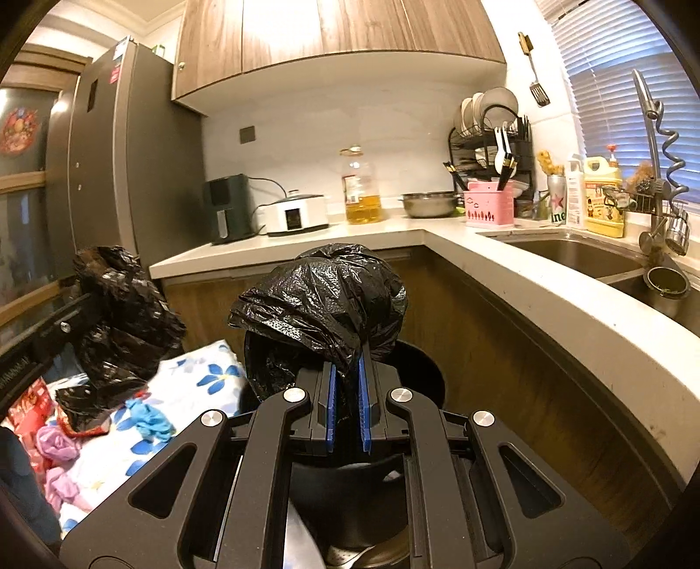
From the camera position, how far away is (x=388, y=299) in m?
0.124

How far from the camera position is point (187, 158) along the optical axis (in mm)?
1039

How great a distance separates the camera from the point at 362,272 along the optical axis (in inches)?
4.90

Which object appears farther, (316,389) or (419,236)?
(419,236)

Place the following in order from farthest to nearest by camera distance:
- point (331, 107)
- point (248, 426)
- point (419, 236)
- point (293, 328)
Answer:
point (331, 107) → point (419, 236) → point (293, 328) → point (248, 426)

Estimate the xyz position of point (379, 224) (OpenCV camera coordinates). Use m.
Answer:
(0.125, -0.205, 0.985)

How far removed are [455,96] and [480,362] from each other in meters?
1.339

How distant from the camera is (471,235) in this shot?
57.1 centimetres

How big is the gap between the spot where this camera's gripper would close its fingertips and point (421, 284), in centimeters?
72.6

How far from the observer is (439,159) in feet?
3.960

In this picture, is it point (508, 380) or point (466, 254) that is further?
point (466, 254)

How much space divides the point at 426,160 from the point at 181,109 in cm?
126.5

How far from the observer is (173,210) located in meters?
0.963

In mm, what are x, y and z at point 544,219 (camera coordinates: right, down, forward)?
(737, -221, 775)

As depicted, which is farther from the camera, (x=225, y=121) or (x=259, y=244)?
(x=225, y=121)

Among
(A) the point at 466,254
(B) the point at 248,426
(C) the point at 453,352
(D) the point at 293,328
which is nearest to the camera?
(B) the point at 248,426

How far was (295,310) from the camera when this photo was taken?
106mm

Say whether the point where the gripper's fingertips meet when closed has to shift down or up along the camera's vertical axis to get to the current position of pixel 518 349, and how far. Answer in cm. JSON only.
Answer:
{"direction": "down", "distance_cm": 6.8}

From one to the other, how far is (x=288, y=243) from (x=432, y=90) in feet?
3.694

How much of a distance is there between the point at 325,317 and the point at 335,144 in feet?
4.225

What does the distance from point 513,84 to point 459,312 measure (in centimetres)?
105.3

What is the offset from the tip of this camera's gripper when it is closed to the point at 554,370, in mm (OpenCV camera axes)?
(246, 73, 102)

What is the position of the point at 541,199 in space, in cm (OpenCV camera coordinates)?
(73.2, -29.7, 76.8)

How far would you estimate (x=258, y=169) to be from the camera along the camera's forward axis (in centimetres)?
122.9

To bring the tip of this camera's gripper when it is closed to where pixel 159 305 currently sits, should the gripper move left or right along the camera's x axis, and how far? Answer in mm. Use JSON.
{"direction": "left", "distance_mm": 112}

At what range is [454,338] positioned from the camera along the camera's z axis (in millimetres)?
630

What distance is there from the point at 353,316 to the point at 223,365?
462 mm
